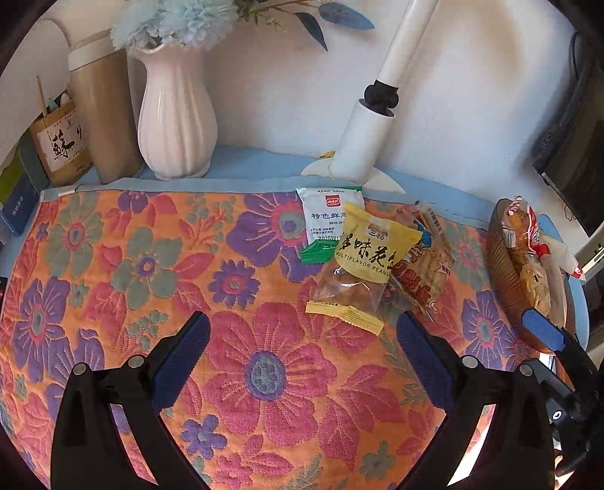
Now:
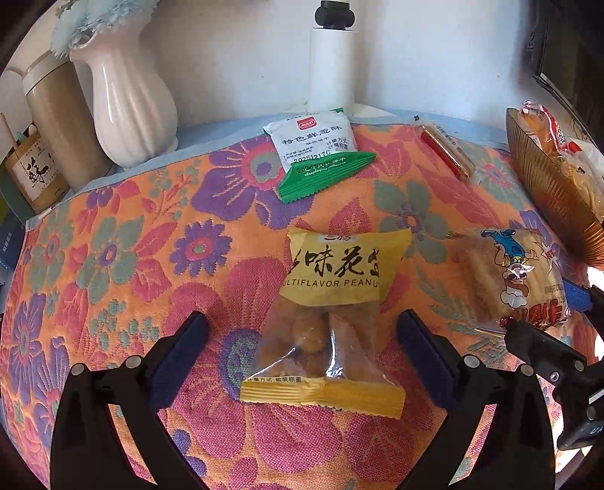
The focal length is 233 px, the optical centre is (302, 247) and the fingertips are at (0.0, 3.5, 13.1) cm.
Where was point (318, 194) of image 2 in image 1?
[328, 261]
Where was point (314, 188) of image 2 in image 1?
[326, 257]
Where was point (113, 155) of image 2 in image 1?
[150, 162]
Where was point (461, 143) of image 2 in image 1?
[447, 224]
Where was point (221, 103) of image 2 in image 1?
[254, 132]
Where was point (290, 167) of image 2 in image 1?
[314, 241]
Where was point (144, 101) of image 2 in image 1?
[194, 124]
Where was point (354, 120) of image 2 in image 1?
[367, 193]
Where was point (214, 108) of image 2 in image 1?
[247, 134]
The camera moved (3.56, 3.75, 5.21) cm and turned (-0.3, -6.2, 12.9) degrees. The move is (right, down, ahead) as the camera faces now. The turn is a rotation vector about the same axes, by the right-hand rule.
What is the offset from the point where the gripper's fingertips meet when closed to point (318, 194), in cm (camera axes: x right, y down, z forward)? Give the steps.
Match in image 1: (328, 261)
Lens distortion: small
Corrected for the turn = (328, 261) rotated by (0.3, 6.2, -12.9) degrees = (356, 251)
Parallax in y = 251 - 194 = 57 px
Pixels from centre = 251 - 247 = 4 px
Depth = (focal length * move down - pixels from centre * move ahead) / parallax = (233 * 3.75 - 4 * 5.21) / 57 = (873.75 - 20.84) / 57 = 852.91 / 57 = 15.0 cm
Right of the camera = (x - centre x) * depth / focal length = (318 - 302) * 15.0 / 233 = 1.0 cm
Down from the camera = (y - centre y) * depth / focal length = (194 - 247) * 15.0 / 233 = -3.4 cm
From the fingertips = (right, down, depth) - fingertips = (1.0, -3.4, 15.0) - (0.0, 3.5, 13.1) = (1.0, -6.9, 1.9) cm
Would the fingertips close on that exact spot? no
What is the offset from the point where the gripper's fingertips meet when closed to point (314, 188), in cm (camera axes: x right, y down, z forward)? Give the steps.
Match in image 1: (326, 257)
Lens distortion: small
Corrected for the turn = (326, 257) rotated by (0.3, 6.2, -12.9) degrees = (353, 247)
Parallax in y = 247 - 188 = 59 px
Pixels from centre = 247 - 247 = 0 px
Depth = (focal length * move down - pixels from centre * move ahead) / parallax = (233 * 3.75 - 0 * 5.21) / 59 = (873.75 - 0) / 59 = 873.75 / 59 = 14.8 cm
Right of the camera: about 0.8 cm
Down from the camera: about -3.9 cm
From the fingertips = (right, down, depth) - fingertips = (0.8, -3.9, 14.8) - (0.0, 3.5, 13.1) = (0.8, -7.4, 1.7) cm
Would the fingertips close on that exact spot? no
